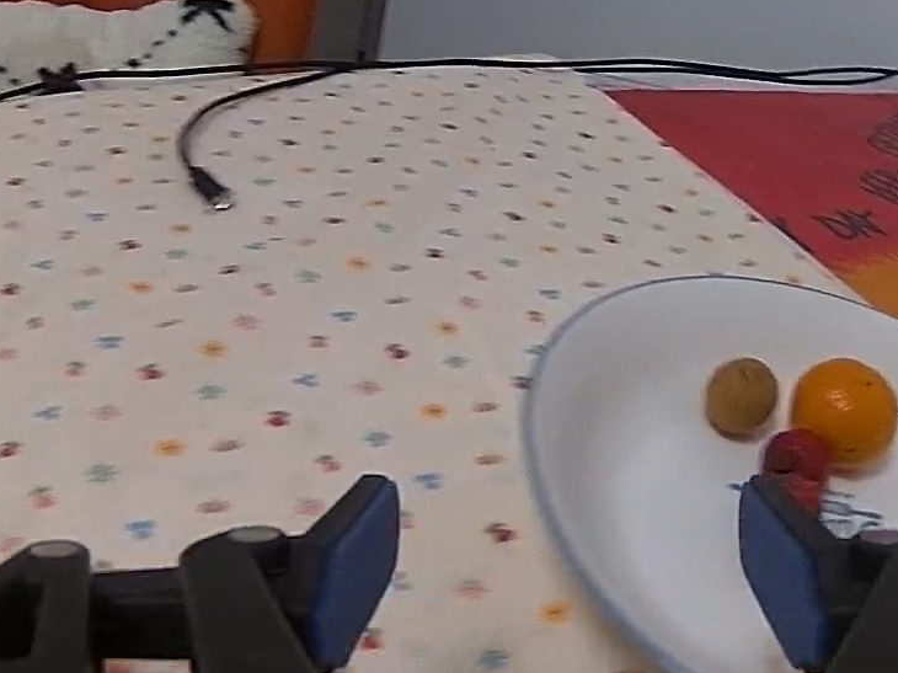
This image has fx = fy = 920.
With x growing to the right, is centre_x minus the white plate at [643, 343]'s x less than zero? yes
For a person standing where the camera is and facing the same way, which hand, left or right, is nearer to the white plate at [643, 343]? right
